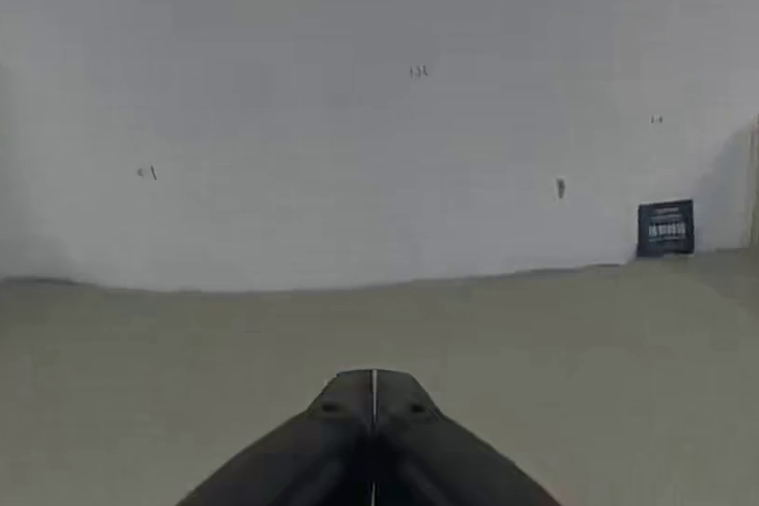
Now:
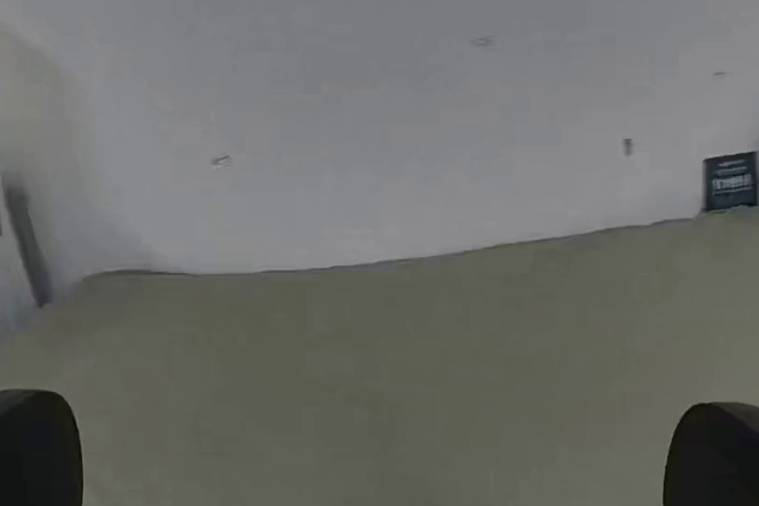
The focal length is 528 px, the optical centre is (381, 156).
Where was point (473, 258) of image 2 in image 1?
[394, 290]
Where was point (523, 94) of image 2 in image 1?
[457, 128]
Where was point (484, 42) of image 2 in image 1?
[421, 72]
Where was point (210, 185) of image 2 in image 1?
[133, 196]
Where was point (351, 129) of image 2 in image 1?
[280, 150]
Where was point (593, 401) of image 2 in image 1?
[504, 440]
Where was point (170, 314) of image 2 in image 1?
[79, 323]
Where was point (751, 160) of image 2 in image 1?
[686, 208]
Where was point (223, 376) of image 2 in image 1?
[123, 389]
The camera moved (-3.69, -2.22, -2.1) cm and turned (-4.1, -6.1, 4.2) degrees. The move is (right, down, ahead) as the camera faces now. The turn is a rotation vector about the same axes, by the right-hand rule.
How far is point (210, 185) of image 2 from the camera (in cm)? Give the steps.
In image 1: (133, 196)
Lens distortion: too large to triangulate
Depth ≈ 123.5 cm
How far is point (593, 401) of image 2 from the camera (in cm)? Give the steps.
In image 1: (504, 440)
Lens distortion: too large to triangulate
Depth ≈ 59.8 cm
